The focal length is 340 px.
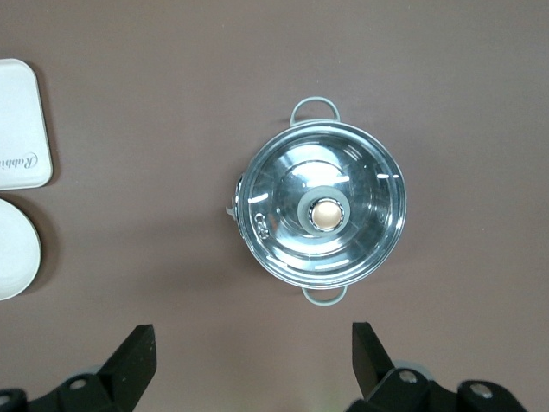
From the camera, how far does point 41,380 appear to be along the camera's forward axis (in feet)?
2.183

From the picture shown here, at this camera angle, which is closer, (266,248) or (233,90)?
(266,248)

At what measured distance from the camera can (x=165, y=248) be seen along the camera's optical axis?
624 mm

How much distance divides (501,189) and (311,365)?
0.485 meters

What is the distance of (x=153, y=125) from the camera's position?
0.592 metres

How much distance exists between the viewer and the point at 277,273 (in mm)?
504

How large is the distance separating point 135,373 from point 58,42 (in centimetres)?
64.8

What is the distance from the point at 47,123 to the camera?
0.594 m

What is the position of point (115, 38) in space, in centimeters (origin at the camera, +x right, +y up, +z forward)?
(-27.3, 28.8, 57.2)

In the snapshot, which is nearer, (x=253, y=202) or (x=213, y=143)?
(x=253, y=202)

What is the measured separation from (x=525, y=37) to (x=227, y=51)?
50.5 cm

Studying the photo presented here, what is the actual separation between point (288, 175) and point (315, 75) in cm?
18.1

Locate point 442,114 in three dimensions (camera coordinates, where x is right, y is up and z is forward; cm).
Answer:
(29.4, 16.0, 58.1)

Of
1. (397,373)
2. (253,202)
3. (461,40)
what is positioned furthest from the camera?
(461,40)

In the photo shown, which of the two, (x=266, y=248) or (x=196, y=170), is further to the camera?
(x=196, y=170)

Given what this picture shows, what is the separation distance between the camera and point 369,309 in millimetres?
635

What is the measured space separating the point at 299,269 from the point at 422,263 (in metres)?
0.255

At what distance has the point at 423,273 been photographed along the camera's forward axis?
0.623 m

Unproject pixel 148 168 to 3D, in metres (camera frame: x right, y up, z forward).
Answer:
(-0.228, 0.068, 0.603)

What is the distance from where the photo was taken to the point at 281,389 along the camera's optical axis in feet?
2.167

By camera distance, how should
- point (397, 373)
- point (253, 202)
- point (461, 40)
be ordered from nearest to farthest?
point (397, 373) < point (253, 202) < point (461, 40)

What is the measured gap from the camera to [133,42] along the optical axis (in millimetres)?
572

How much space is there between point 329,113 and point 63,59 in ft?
1.550
